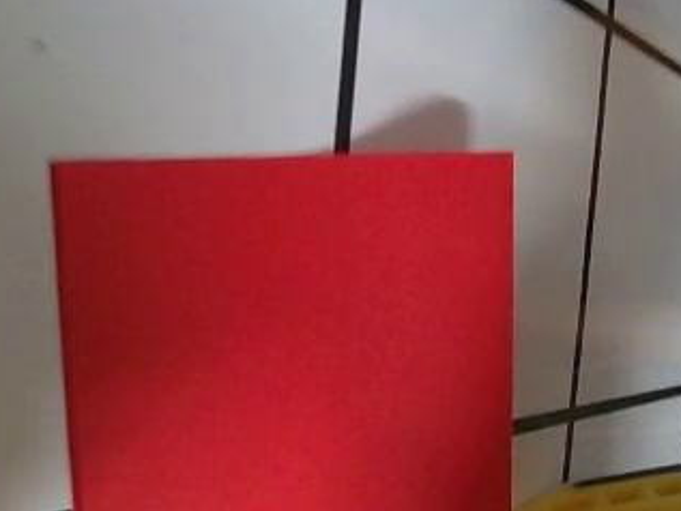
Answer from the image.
Camera distance of pixel (366, 50)?
Roughly 144 millimeters.
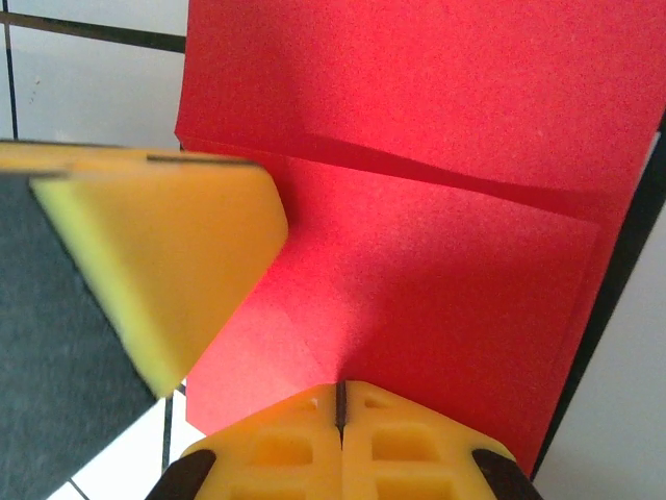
Camera distance of pixel (390, 311)?
Roughly 82 millimeters.
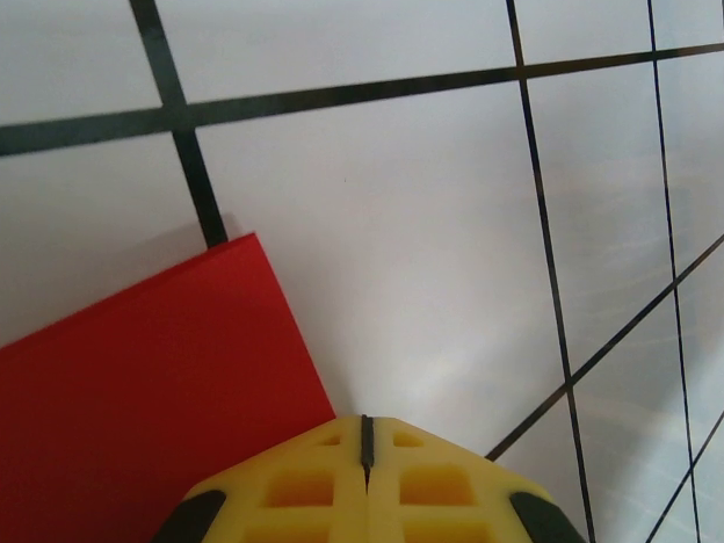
Camera distance of pixel (508, 281)?
Roughly 130 millimeters.
